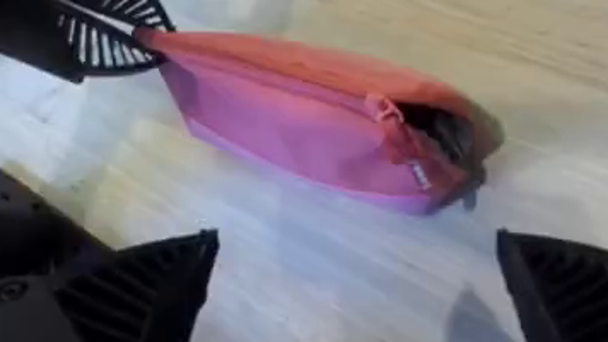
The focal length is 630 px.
1. From where this photo was taken, how far away is pixel x=572, y=197?
[1] 33.6 cm [2] 15.8 cm [3] 71.5 cm [4] 151.9 cm
1
2. From where this photo was taken, how far away is pixel x=593, y=166?
[1] 113.5 cm [2] 33.4 cm [3] 61.6 cm [4] 18.1 cm
2
3. From where this photo was taken, how far away is pixel x=101, y=202?
[1] 53.3 cm [2] 74.8 cm [3] 38.0 cm [4] 27.1 cm
1
4. From where this photo was taken, how far away is pixel x=207, y=322?
[1] 10.2 cm [2] 4.8 cm [3] 45.4 cm [4] 21.5 cm
3
5. From where this photo was taken, how far away is pixel x=103, y=183?
[1] 37.5 cm [2] 53.7 cm
2
6. From where this photo was taken, how far away is pixel x=405, y=72?
[1] 34.8 cm [2] 57.3 cm
1
7. What distance separates pixel x=43, y=125 from the camera?
[1] 31.1 cm [2] 112.9 cm [3] 59.2 cm
3
8. What distance is there between pixel x=207, y=322 and pixel x=593, y=166?
[1] 91.0 cm [2] 28.1 cm [3] 41.6 cm [4] 61.5 cm
2
